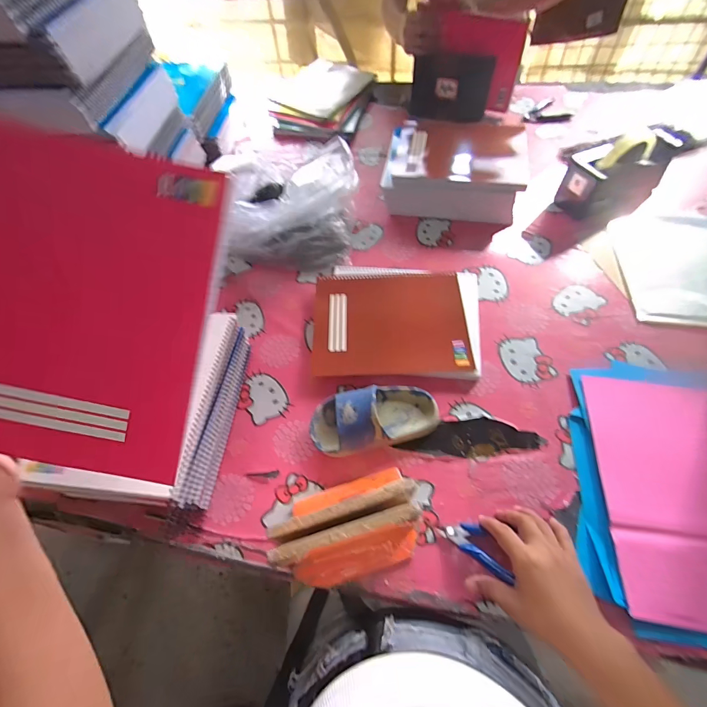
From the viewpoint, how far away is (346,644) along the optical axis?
374 millimetres

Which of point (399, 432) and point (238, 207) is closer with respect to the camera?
point (399, 432)

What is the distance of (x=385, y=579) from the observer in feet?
1.354

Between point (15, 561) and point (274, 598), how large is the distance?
3.609 ft

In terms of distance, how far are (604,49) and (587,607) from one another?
6.253ft

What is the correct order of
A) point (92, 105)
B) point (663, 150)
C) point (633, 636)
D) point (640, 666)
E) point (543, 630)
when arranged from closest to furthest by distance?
point (640, 666) < point (543, 630) < point (633, 636) < point (92, 105) < point (663, 150)

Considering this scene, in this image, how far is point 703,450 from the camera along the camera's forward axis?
469 millimetres

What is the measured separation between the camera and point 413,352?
0.552 m

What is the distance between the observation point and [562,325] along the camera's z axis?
57.5 cm

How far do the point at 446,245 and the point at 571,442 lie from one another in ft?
1.345

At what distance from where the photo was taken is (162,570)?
3.616 ft

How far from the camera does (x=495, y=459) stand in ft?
1.558

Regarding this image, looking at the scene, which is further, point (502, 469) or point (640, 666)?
point (502, 469)

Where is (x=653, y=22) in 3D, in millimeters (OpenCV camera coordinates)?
(1105, -1222, 1289)

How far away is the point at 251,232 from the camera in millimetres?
636

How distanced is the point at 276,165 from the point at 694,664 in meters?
0.961

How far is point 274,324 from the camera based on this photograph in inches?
24.14

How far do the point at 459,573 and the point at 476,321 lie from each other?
1.169 feet

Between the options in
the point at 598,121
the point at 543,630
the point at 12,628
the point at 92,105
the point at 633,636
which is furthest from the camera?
the point at 598,121

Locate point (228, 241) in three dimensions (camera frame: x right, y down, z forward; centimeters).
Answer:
(-23.2, -20.7, 64.7)

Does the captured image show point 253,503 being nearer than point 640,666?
No

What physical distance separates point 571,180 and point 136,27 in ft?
2.618

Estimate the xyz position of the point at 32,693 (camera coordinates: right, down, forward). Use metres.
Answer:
(-0.226, 0.239, 0.246)
